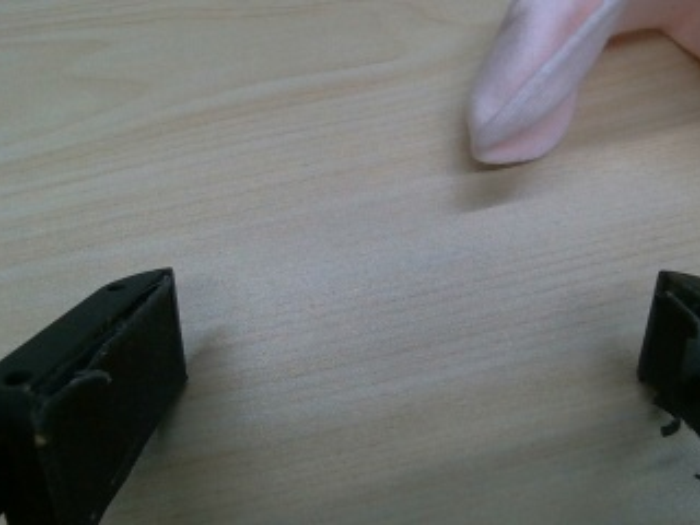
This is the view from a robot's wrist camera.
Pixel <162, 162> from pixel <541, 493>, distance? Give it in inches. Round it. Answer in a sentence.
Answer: The segment joining pixel <162, 162> and pixel <541, 493> has a length of 5 inches.
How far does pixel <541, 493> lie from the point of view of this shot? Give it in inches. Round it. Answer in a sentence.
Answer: As far as I can tell, pixel <541, 493> is 3 inches from the camera.
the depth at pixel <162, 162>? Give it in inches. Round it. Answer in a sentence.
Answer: From the lens, pixel <162, 162> is about 5 inches away.
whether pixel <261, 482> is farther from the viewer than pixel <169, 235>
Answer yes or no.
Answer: No.
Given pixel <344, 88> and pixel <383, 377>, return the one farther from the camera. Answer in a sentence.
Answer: From the camera's viewpoint, the farther of pixel <344, 88> and pixel <383, 377> is pixel <344, 88>.
